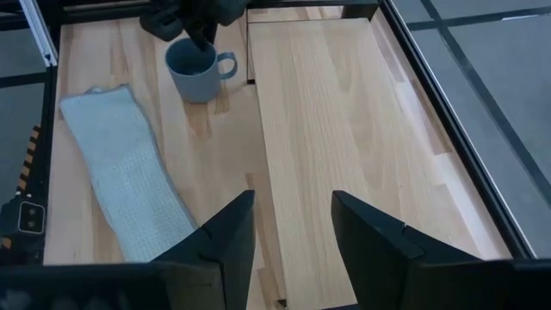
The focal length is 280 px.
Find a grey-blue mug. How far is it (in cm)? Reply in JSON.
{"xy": [192, 63], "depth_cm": 51.1}
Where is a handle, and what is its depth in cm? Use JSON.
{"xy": [226, 55], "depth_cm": 50.6}
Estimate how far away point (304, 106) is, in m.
0.380
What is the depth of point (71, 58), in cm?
55.9
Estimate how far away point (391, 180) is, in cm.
34.5
